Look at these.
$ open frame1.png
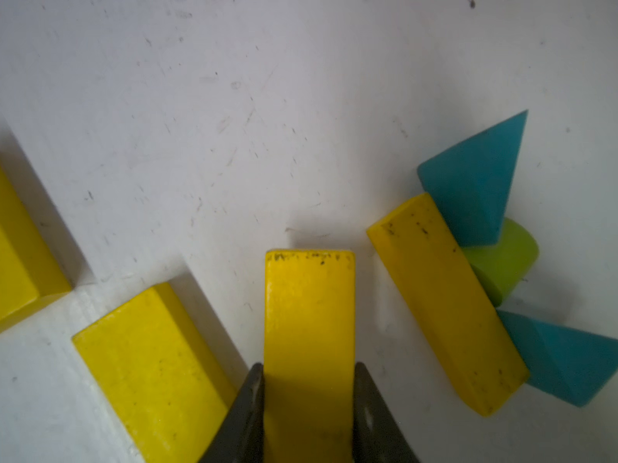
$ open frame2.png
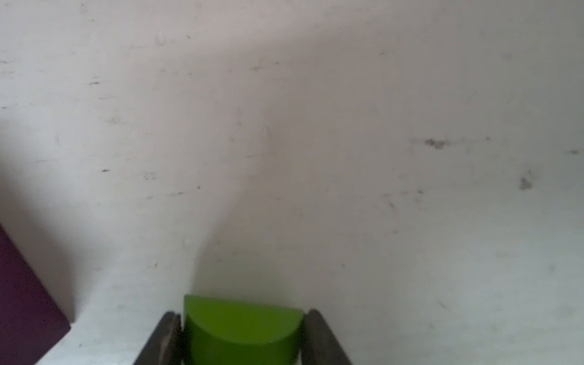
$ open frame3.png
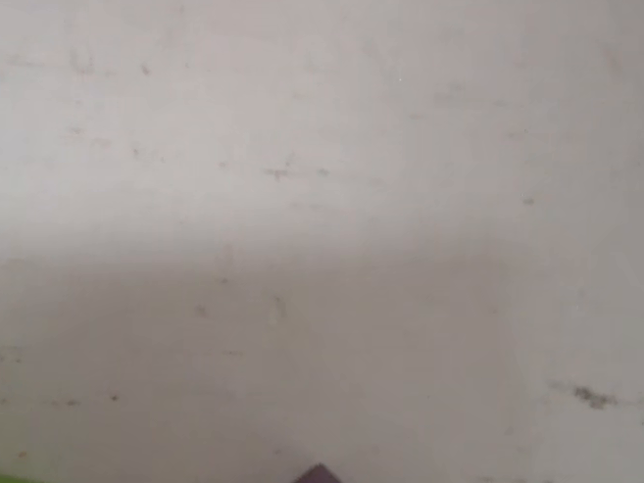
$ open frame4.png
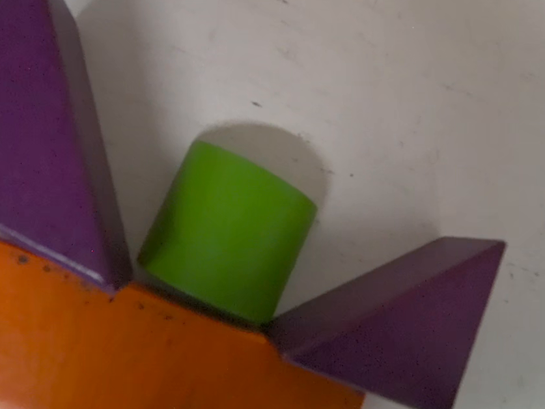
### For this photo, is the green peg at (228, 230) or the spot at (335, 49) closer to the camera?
The green peg at (228, 230).

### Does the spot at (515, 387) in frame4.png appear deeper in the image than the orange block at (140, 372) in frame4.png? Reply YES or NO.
YES.

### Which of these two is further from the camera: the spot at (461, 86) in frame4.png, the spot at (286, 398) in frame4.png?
The spot at (461, 86) in frame4.png.

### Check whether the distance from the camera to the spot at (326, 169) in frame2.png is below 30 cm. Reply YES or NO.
YES.

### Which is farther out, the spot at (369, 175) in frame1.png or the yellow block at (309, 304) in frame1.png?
The spot at (369, 175) in frame1.png.

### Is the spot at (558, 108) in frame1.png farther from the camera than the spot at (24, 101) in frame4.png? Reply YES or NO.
YES.

